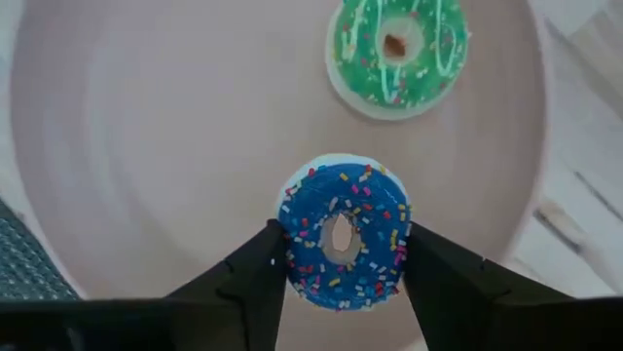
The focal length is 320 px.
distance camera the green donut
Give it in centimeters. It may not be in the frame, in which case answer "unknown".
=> 10.6cm
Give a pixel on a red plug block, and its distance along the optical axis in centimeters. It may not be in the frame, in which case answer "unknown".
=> unknown
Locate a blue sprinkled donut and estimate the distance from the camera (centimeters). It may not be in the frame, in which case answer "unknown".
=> (343, 234), 11.9cm
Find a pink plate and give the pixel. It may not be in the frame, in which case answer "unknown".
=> (146, 146)
